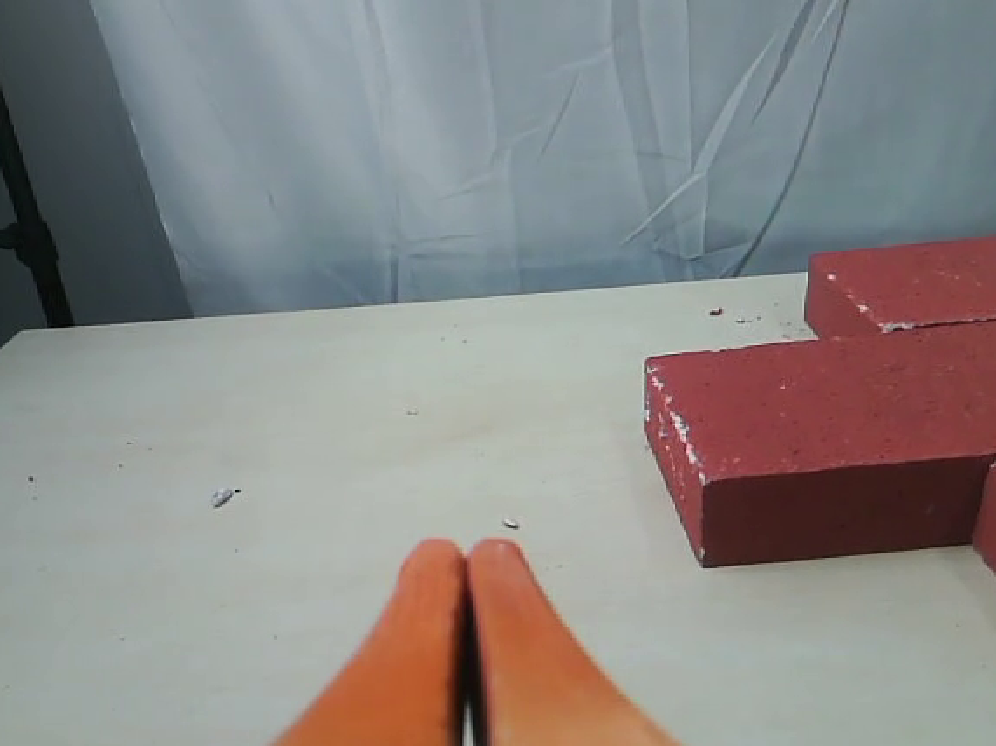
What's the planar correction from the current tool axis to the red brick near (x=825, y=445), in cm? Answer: 16.4 centimeters right, 9.2 centimeters down
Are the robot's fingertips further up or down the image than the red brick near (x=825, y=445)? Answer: down
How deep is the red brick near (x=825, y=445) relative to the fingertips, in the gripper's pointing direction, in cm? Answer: 25.2 centimeters
